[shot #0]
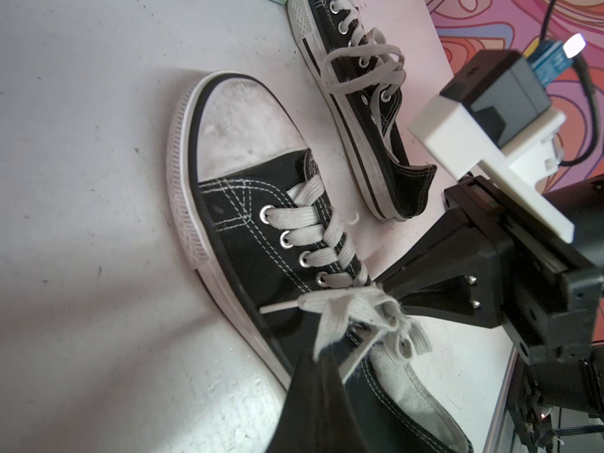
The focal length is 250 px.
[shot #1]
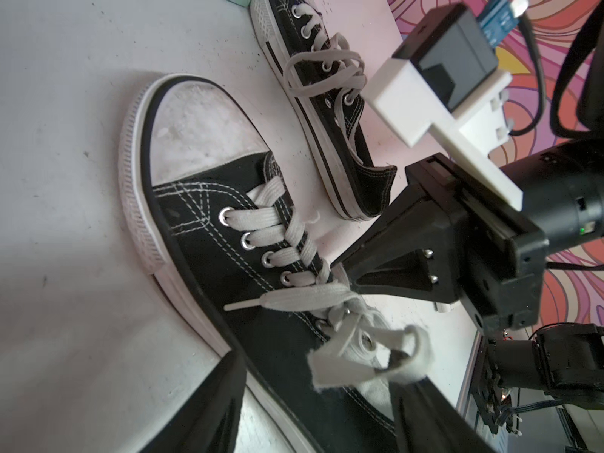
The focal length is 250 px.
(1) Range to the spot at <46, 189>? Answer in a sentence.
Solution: The spot at <46, 189> sits about 11.5cm away.
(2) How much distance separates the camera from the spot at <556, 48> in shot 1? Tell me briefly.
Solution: Approximately 45.3cm.
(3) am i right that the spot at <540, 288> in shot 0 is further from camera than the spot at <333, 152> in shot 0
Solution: no
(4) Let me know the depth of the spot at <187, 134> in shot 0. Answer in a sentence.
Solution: I'd say 12.1cm.
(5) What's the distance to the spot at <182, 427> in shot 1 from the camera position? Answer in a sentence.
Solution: Its depth is about 6.4cm.
